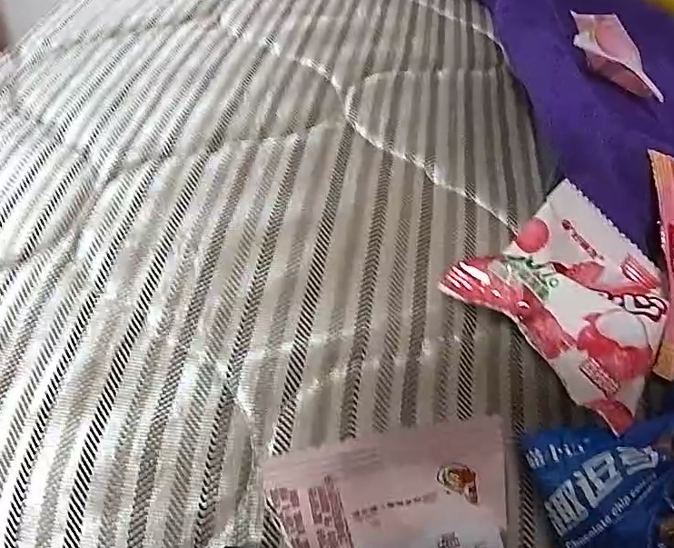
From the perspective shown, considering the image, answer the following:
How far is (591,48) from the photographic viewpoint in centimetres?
24.4

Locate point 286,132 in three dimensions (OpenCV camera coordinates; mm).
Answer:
(-20, -54, 206)

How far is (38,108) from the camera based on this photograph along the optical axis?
0.672 ft

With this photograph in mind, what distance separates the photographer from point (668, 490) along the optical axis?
11.4 centimetres

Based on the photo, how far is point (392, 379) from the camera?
148 millimetres

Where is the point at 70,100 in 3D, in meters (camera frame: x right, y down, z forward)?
(-0.111, -0.078, 0.209)

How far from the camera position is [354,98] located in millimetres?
227

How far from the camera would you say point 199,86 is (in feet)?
0.719

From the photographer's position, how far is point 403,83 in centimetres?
24.0

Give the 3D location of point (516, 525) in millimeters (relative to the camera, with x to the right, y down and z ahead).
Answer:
(45, 63, 125)

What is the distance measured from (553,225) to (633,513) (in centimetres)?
9.8

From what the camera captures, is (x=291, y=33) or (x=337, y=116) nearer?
(x=337, y=116)

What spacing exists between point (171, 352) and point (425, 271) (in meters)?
0.081

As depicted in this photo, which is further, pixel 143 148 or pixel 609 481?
pixel 143 148

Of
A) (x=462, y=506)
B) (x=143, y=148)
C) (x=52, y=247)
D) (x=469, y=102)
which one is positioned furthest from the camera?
(x=469, y=102)

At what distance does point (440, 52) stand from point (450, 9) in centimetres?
6.2

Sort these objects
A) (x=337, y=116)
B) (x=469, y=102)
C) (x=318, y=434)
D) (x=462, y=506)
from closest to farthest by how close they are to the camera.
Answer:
(x=462, y=506)
(x=318, y=434)
(x=337, y=116)
(x=469, y=102)

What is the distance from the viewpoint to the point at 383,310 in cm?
16.2

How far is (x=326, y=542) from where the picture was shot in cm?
10.9

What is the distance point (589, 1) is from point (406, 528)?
336 mm

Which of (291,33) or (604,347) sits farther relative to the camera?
(291,33)

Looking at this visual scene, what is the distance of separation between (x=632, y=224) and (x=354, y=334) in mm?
104

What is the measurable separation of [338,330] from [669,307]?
0.101 meters
